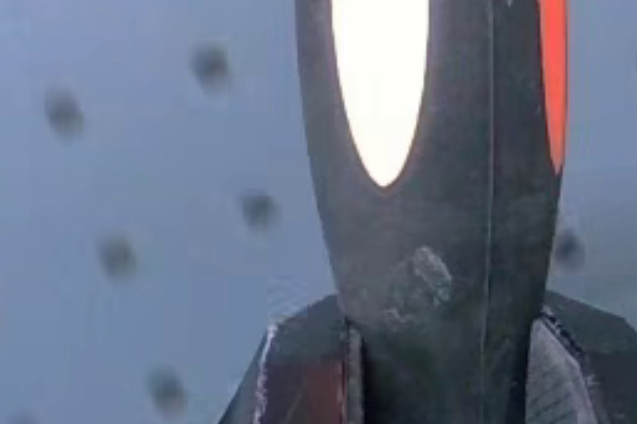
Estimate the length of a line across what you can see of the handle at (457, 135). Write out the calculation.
True span ≈ 2.3 cm
Edges: (308, 135), (563, 135)
Span in pixels = 563 − 308 = 255 px
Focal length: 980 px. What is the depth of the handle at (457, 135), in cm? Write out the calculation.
Distance from the camera = focal length × true span ÷ span in pixels = 980 × 2.3 ÷ 255 = 8.8 cm
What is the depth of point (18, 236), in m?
0.17
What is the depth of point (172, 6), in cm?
17.0
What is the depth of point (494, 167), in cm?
8.4
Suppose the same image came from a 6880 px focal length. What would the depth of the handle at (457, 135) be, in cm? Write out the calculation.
Distance from the camera = focal length × true span ÷ span in pixels = 6880 × 2.3 ÷ 255 = 62.1 cm
